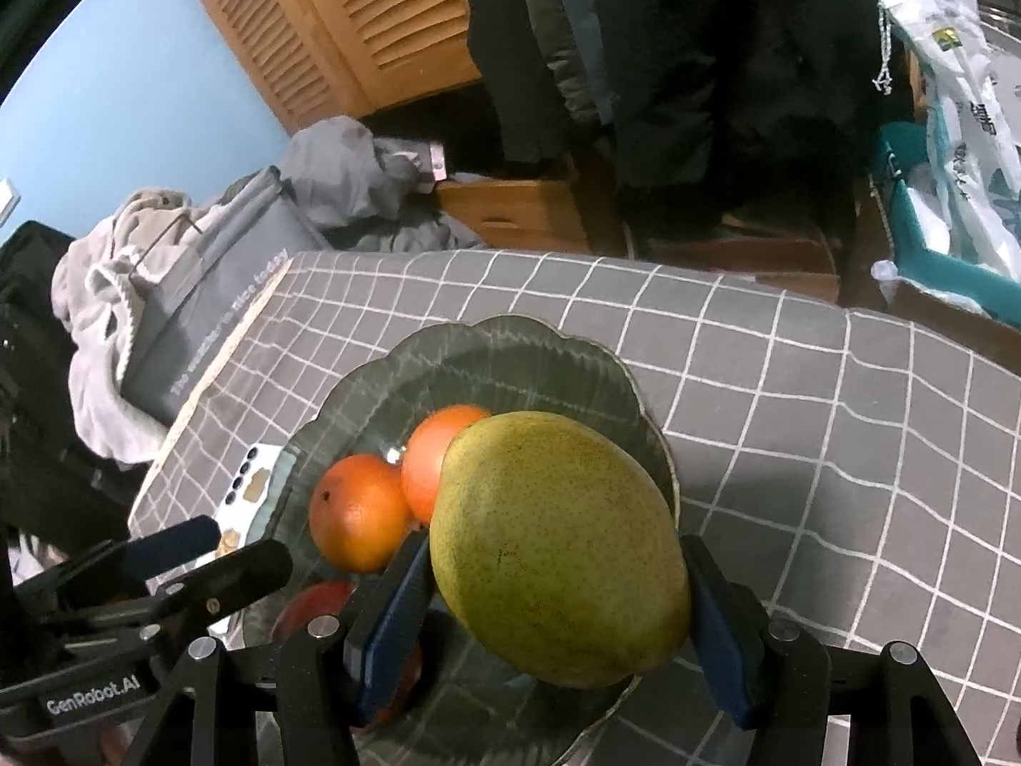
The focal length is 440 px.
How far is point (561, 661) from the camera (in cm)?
8.3
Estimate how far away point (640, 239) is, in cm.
73.1
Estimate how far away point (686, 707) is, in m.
0.135
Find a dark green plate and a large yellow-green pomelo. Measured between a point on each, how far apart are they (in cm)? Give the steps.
Dark green plate: at (486, 730), depth: about 16.9 cm
Large yellow-green pomelo: at (554, 543), depth: about 8.1 cm
Gap in the image plane: about 12.2 cm
Depth gap = 16.9 - 8.1 = 8.8 cm
Straight-line distance = sqrt(gap in the image plane^2 + depth gap^2) = sqrt(12.2^2 + 8.8^2) = 15.0 cm
